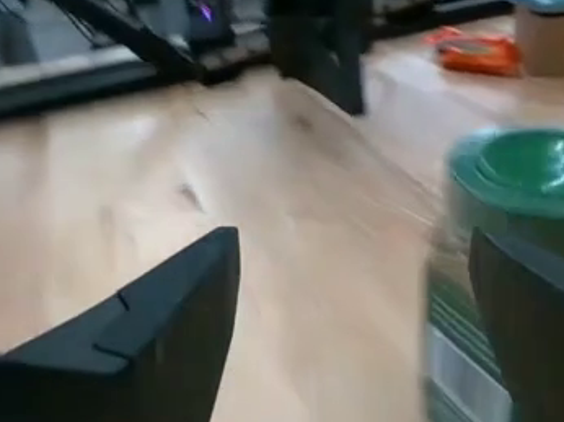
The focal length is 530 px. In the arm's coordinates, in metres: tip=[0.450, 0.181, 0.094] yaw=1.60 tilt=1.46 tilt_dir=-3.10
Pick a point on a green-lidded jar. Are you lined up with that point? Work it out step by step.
Green-lidded jar: at (546, 184)
Going straight down, the gripper lands: below the picture
Offset right in the picture ≈ 0.050 m
Offset up in the picture ≈ 0.030 m
Picture right, in the arm's axes = (cos(yaw), sin(yaw)) = (cos(1.60), sin(1.60)) = (-0.029, 1.000)
Picture up, in the arm's axes = (-sin(yaw), cos(yaw)) = (-1.000, -0.029)
Move = offset right · picture right + offset up · picture up = 0.050 · (-0.029, 1.000) + 0.030 · (-1.000, -0.029) = (-0.031, 0.049) m
New position = tip + move = (0.450, 0.181) + (-0.031, 0.049) = (0.419, 0.230) m
Length of the move = √((-0.031)² + 0.049²) = 0.058 m
Lined up (within 0.02 m)? 0.058 ≥ 0.02, so no
